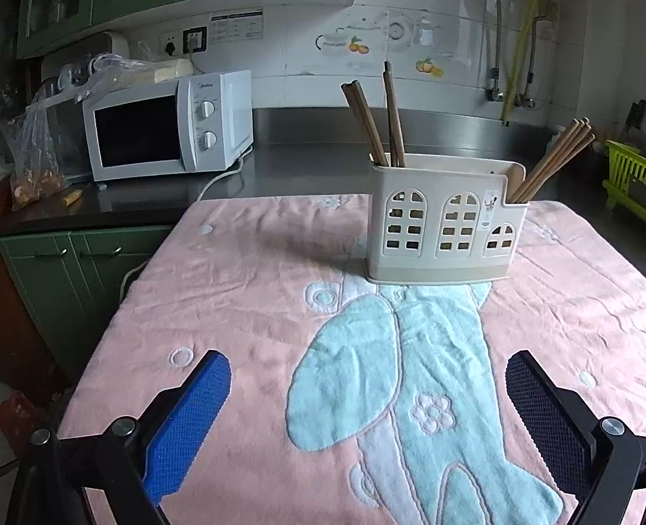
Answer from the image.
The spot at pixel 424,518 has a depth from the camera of 17.9 cm.
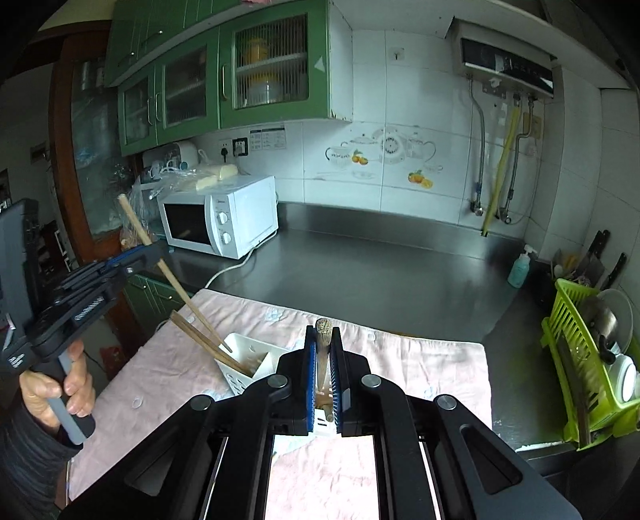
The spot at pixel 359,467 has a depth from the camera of 29.3 cm.
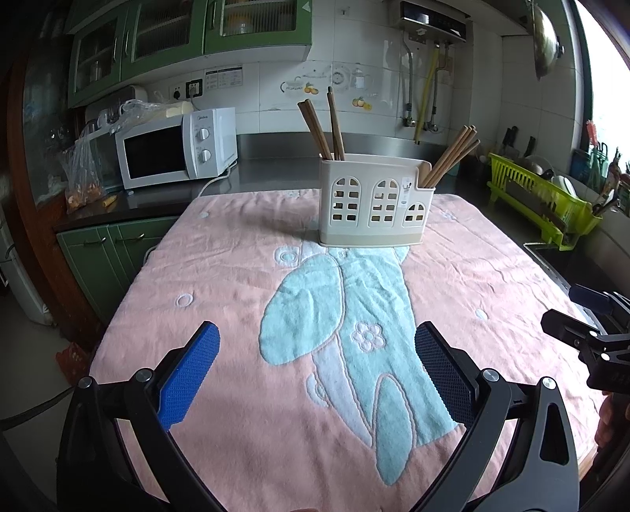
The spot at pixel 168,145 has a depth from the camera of 66.1 cm.
